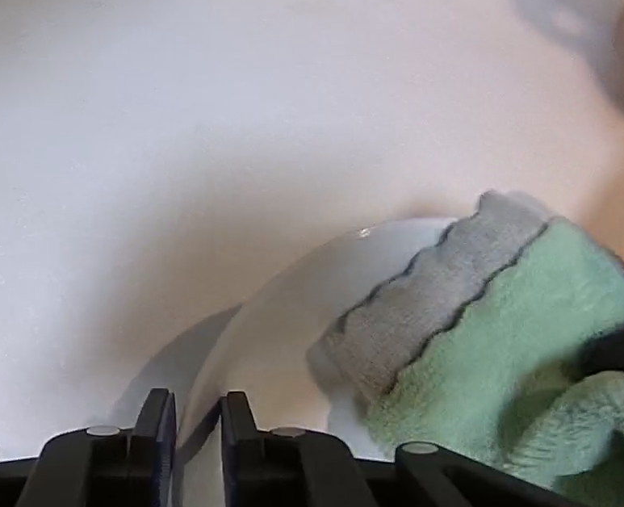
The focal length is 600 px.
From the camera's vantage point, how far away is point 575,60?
38.6 cm

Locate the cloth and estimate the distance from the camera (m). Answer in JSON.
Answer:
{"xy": [525, 376], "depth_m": 0.197}

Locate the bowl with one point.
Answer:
(266, 319)

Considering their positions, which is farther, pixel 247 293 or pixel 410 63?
pixel 410 63

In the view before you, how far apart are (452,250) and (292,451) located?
0.119m

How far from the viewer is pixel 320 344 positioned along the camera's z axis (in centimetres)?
20.4

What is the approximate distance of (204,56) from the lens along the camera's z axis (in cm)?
35.1

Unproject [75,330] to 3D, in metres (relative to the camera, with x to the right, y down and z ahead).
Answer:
(-0.107, 0.035, 0.257)

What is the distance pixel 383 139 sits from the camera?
327mm

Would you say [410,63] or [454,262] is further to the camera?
[410,63]

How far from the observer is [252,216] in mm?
296

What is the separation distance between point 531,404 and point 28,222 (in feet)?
0.814

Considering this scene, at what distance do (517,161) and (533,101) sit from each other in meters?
0.059

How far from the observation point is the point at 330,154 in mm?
319

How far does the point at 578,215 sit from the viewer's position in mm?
312

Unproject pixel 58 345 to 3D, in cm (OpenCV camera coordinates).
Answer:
(-11.4, 4.2, 25.2)

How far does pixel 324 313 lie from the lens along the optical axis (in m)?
0.204

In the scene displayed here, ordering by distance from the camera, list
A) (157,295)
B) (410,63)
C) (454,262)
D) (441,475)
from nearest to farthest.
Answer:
(441,475)
(454,262)
(157,295)
(410,63)

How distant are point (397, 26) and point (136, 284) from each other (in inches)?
9.64
